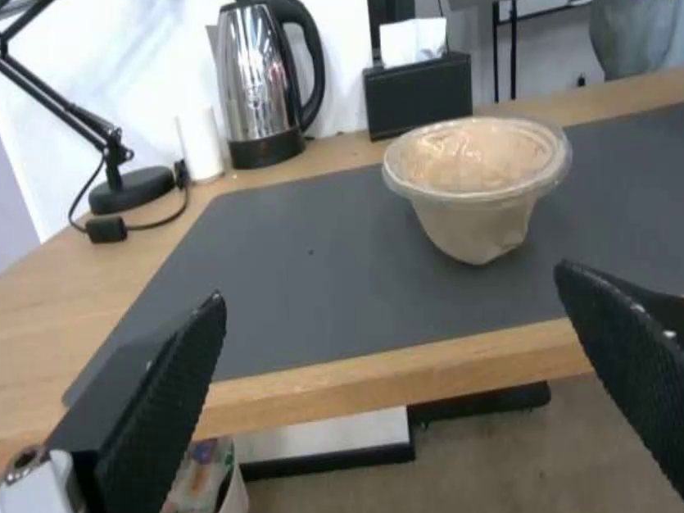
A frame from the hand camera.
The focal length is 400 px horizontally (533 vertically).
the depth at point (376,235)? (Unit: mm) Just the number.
395
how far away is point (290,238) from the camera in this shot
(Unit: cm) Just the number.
43.1
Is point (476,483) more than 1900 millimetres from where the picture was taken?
Nope.
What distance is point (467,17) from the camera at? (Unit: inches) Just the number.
97.9
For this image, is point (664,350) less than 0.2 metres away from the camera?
Yep.
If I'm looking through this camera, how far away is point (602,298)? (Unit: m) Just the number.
0.098
